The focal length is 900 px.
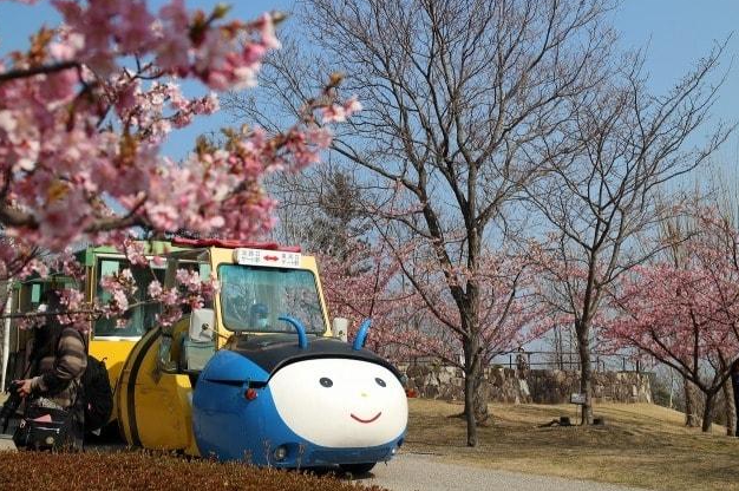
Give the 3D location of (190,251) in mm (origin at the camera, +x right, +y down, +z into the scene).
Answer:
(-1924, 70, 9682)

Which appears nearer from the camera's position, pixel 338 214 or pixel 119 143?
pixel 119 143

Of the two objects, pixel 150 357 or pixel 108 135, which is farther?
pixel 150 357

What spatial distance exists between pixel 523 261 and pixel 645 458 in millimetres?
5424

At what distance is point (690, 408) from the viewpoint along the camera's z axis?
76.7ft

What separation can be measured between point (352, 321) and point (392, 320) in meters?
2.52

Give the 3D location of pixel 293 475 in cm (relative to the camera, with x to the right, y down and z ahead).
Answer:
(-57, 173, 677)

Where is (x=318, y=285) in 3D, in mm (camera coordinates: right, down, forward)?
(-584, 450, 10244)

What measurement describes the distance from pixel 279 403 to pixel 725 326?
15.3m

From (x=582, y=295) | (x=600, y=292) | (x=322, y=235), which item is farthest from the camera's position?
(x=322, y=235)

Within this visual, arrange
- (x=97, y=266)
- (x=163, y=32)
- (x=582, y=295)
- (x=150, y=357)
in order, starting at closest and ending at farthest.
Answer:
(x=163, y=32) < (x=150, y=357) < (x=97, y=266) < (x=582, y=295)

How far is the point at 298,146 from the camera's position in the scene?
3214 mm

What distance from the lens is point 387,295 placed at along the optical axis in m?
21.1

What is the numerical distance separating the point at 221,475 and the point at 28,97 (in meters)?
4.65

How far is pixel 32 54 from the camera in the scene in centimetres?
243

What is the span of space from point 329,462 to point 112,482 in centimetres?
237

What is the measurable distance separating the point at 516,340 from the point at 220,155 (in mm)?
22332

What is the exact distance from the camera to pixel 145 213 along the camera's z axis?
2.53 metres

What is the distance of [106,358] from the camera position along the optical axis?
1179 cm

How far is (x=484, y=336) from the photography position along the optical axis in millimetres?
19049

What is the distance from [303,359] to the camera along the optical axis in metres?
8.13

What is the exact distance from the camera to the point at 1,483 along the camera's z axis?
615 cm

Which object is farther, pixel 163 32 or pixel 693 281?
pixel 693 281
